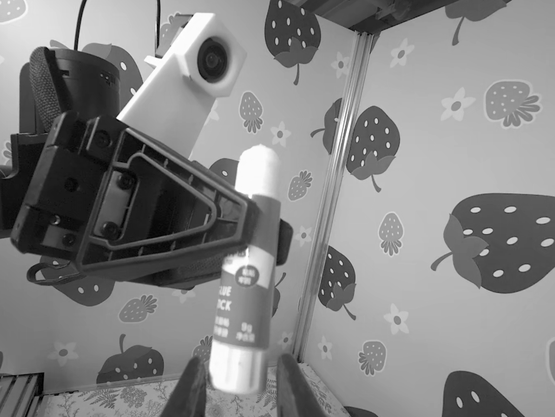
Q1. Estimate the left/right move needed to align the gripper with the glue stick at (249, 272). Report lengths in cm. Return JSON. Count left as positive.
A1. {"left_cm": -0.3}

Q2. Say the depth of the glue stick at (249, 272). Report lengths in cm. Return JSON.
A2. {"answer_cm": 10.0}

